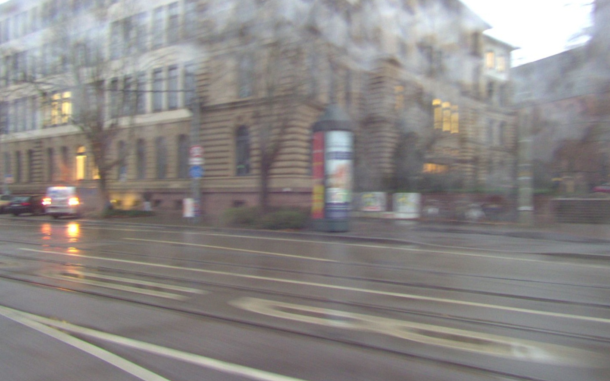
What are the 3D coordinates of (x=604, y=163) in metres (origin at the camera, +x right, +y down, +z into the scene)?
(55.36, -4.85, 78.03)

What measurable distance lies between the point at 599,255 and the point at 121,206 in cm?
2591

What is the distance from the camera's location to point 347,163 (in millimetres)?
17292

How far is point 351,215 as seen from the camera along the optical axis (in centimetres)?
1756

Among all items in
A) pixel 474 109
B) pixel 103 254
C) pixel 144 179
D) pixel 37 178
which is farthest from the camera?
pixel 474 109

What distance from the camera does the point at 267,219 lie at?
59.7 ft

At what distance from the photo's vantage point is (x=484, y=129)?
45.4 meters

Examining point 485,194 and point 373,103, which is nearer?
point 485,194

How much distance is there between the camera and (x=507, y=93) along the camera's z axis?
52.1 meters

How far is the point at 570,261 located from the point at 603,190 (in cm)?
6979

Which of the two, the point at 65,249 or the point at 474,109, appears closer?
the point at 65,249

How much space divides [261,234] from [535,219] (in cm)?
1342

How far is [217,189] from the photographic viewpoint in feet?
89.7

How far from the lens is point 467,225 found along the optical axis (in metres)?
20.2

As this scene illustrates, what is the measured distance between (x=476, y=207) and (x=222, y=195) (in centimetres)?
1506

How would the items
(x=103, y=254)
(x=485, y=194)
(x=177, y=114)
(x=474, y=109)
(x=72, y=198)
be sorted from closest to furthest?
(x=103, y=254), (x=485, y=194), (x=72, y=198), (x=177, y=114), (x=474, y=109)

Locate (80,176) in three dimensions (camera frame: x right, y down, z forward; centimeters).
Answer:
(-1922, -116, 3742)

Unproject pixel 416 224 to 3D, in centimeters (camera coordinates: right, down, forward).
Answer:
(557, 165, 2132)

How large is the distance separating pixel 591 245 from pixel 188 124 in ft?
80.8

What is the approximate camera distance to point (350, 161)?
1766 cm

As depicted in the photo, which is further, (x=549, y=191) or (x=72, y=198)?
(x=72, y=198)

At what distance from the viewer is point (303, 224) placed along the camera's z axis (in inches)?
716

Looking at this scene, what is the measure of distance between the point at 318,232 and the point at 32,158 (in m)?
35.8
